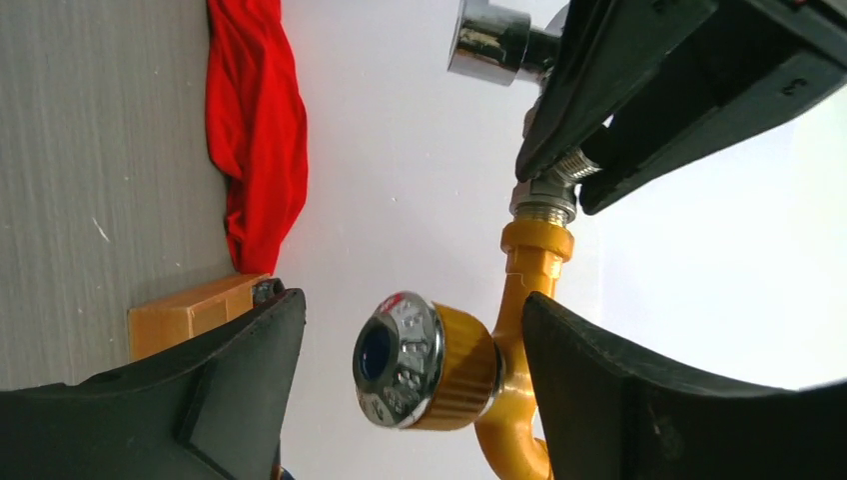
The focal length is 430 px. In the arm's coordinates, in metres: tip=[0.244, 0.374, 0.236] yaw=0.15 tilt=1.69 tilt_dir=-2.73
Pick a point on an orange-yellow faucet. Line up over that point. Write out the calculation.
Orange-yellow faucet: at (519, 300)
Spot straight below the gripper: (409, 297)
Offset right in the picture ~ 0.006 m
Offset up in the picture ~ 0.000 m
Picture right, in the arm's axes = (cos(yaw), sin(yaw)) = (cos(0.15), sin(0.15)) = (0.989, 0.149)
Picture up, in the arm's axes = (-sin(yaw), cos(yaw)) = (-0.149, 0.989)
Move = offset right * picture right + offset up * picture up = 0.006 * (0.989, 0.149) + 0.000 * (-0.149, 0.989) = (0.006, 0.001) m
Goal = tip + move = (0.244, 0.374) + (0.006, 0.001) = (0.250, 0.375) m
Length of the move = sqrt(0.006**2 + 0.001**2) = 0.006 m
Lined up before the move (within 0.02 m)? 0.006 < 0.02, so yes
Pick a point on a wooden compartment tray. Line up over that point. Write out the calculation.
Wooden compartment tray: at (190, 315)
Spot straight below the gripper: (409, 297)
Offset right in the picture ~ -0.167 m
Offset up in the picture ~ 0.152 m (measured in the arm's xy plane; from this camera angle, the point appears below the landing spot)
Picture right, in the arm's axes = (cos(yaw), sin(yaw)) = (cos(0.15), sin(0.15)) = (0.989, 0.149)
Picture up, in the arm's axes = (-sin(yaw), cos(yaw)) = (-0.149, 0.989)
Move = offset right * picture right + offset up * picture up = -0.167 * (0.989, 0.149) + 0.152 * (-0.149, 0.989) = (-0.188, 0.125) m
Goal = tip + move = (0.244, 0.374) + (-0.188, 0.125) = (0.056, 0.499) m
Length of the move = sqrt((-0.188)**2 + 0.125**2) = 0.226 m
Lined up before the move (within 0.02 m)? 0.226 >= 0.02, so no
